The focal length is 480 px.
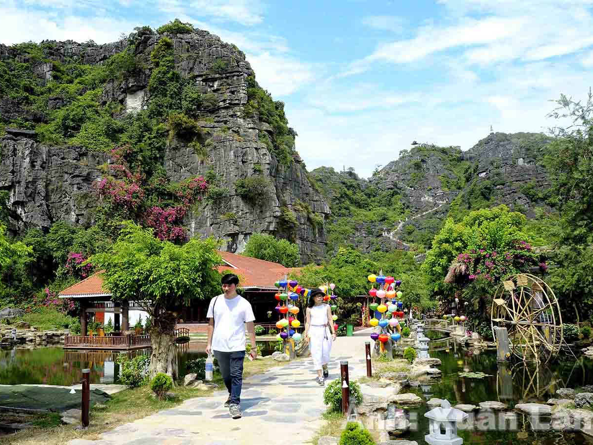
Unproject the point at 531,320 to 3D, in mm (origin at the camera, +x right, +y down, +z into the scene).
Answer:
(8401, 3514, 17195)

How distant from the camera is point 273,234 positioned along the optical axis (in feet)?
142

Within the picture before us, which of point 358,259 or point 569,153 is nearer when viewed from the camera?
point 569,153

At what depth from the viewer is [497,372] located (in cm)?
1453

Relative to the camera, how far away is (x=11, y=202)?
132 feet

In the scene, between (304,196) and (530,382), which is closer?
(530,382)

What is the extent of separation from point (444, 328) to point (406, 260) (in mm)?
25409

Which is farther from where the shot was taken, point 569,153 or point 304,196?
point 304,196

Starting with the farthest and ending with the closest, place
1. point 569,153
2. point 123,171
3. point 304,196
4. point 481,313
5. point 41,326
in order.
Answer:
point 304,196 > point 123,171 > point 41,326 > point 481,313 > point 569,153

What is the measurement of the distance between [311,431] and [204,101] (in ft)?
149

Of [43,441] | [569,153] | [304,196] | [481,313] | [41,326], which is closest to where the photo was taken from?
[43,441]

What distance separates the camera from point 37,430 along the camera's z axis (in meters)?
6.65

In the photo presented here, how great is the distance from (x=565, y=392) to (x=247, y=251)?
103ft

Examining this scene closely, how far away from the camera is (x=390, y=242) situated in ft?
253

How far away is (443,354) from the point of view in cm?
1895

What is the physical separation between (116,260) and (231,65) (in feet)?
139

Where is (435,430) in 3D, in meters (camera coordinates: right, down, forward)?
(1.55, 2.32, 5.36)

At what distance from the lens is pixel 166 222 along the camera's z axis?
41.8 metres

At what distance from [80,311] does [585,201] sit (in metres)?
22.2

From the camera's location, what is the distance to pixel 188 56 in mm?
50585

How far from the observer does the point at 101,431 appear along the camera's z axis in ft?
20.9

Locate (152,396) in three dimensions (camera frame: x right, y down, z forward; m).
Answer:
(-2.55, 3.08, 8.44)

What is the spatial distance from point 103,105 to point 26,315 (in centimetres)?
2798
